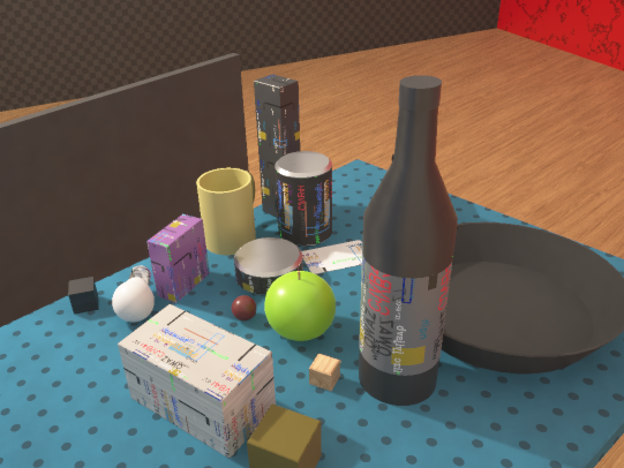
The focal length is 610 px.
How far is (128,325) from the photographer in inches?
27.28

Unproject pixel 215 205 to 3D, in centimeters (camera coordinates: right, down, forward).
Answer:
(-12.4, -3.6, 77.6)

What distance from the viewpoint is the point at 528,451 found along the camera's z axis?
0.55 meters

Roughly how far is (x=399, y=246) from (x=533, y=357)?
190 mm

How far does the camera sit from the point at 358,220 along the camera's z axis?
88.5 cm

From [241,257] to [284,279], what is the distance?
11.4 centimetres

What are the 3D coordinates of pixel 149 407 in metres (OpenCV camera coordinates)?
(-0.159, 0.170, 0.583)

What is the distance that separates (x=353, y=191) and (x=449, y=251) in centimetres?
45.1

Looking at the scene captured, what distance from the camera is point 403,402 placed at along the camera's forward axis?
23.25 inches

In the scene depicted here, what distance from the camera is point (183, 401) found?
1.760 feet

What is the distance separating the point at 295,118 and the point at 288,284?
273 mm

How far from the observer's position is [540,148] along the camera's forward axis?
9.190 feet

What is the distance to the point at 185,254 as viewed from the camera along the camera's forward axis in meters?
0.72

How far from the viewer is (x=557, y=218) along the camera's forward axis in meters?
2.30

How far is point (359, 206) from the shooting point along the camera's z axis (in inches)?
36.15

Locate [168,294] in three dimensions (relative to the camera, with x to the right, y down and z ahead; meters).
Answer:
(-0.173, 0.073, 0.725)

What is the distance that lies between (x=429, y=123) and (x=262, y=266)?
0.32 metres

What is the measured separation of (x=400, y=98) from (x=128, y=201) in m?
0.79
